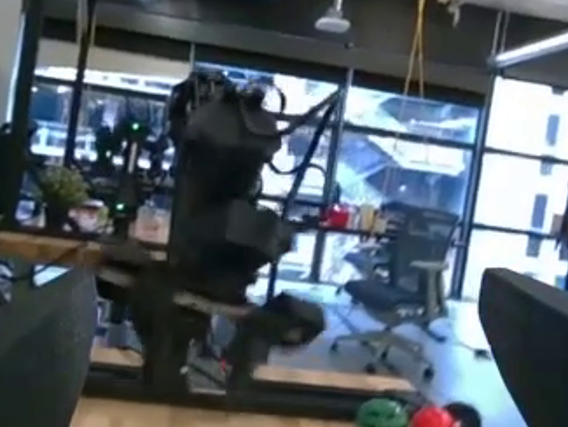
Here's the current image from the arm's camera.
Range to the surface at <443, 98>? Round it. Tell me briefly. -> The surface at <443, 98> lies at roughly 513 cm from the camera.
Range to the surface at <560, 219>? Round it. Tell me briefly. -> The surface at <560, 219> lies at roughly 505 cm from the camera.
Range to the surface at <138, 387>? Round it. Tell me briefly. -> The surface at <138, 387> lies at roughly 74 cm from the camera.
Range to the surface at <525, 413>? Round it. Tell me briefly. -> The surface at <525, 413> lies at roughly 10 cm from the camera.
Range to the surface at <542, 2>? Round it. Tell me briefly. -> The surface at <542, 2> lies at roughly 489 cm from the camera.
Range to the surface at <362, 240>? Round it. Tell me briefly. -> The surface at <362, 240> lies at roughly 446 cm from the camera.
